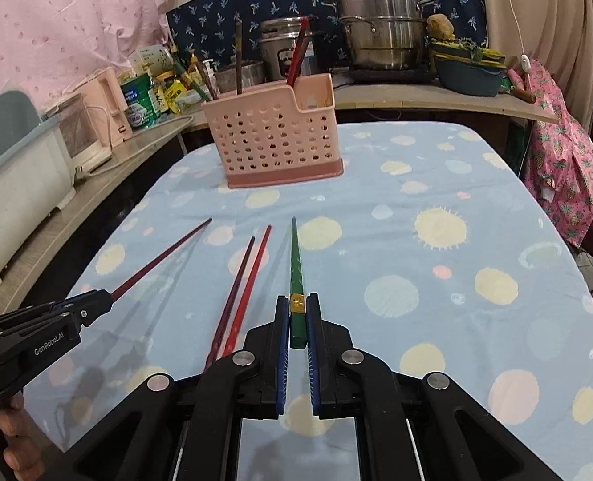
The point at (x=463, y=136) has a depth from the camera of 45.0 cm.
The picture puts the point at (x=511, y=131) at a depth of 64.1 cm.
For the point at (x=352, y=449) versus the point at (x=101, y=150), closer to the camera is the point at (x=352, y=449).
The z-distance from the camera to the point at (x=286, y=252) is 30.0 cm.
